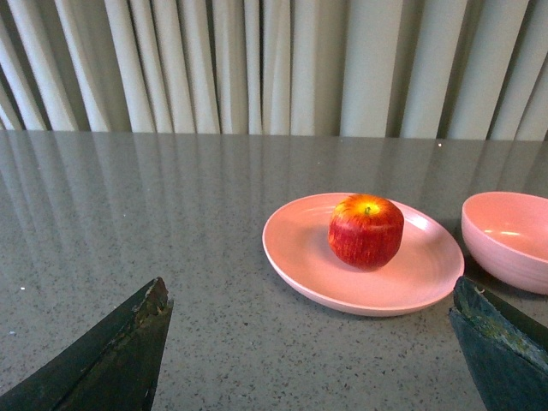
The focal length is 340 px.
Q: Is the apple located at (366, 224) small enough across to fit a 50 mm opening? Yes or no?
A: No
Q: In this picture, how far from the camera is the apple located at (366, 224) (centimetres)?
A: It's roughly 30.3 cm from the lens.
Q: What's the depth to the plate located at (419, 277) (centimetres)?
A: I'd say 32.9 cm.
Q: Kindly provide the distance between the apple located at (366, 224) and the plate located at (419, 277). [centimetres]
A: Just about 8.4 cm.
